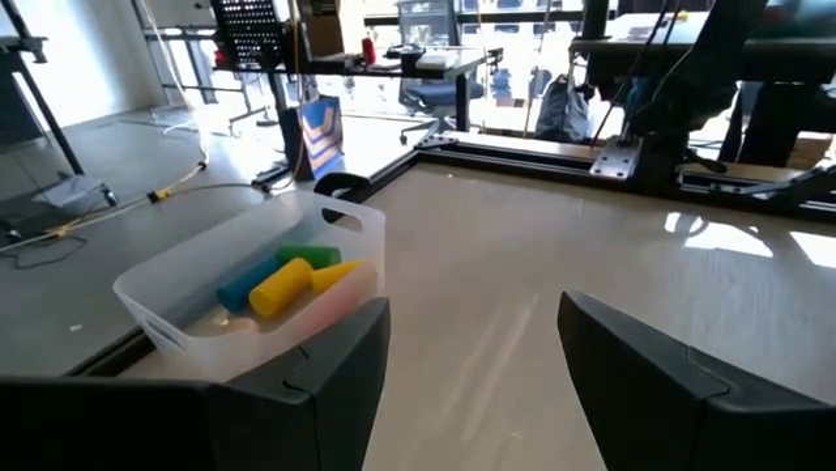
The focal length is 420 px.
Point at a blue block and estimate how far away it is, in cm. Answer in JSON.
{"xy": [233, 295], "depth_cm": 39.0}
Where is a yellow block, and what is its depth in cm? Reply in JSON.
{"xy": [285, 285], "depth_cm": 38.5}
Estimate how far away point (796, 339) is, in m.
0.341
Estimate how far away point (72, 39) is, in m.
3.924
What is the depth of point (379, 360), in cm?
9.0
